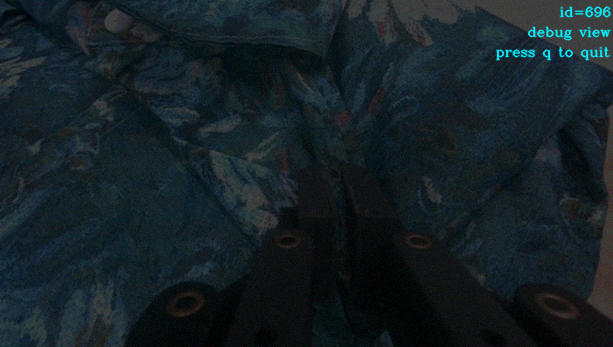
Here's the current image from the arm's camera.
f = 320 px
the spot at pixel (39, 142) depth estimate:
136 mm
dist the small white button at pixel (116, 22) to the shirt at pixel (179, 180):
68 mm
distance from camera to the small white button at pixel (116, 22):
125 mm
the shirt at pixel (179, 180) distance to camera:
124 mm
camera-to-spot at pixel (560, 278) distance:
83 mm
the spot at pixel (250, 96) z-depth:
128 mm
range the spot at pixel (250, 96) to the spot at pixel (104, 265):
82 mm
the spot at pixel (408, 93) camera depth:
117 mm
